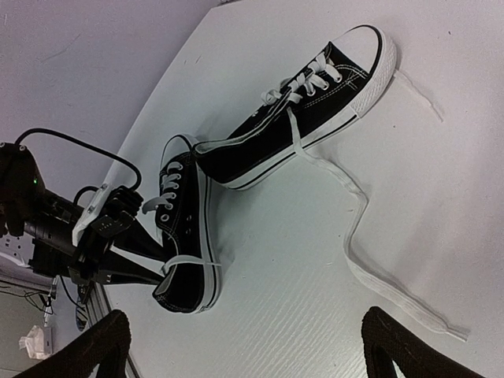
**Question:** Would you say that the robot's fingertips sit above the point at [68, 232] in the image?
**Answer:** No.

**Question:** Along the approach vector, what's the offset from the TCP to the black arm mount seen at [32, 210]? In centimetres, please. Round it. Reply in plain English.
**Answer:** Counting only the direction the gripper points, the black arm mount seen at [32, 210] is ahead of the jaw tips by 12 cm.

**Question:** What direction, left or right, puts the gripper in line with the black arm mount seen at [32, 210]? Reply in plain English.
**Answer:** Compared with the jaws, the black arm mount seen at [32, 210] is off to the left.

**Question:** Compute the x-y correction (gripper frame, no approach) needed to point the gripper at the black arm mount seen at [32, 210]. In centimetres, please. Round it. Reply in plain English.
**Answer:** Aligning the claw with the black arm mount seen at [32, 210] in the end effector's frame takes 22 cm to the left and 3 cm down.

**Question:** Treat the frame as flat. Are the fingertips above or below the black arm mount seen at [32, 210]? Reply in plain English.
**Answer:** In the frame, the fingertips are below the black arm mount seen at [32, 210].

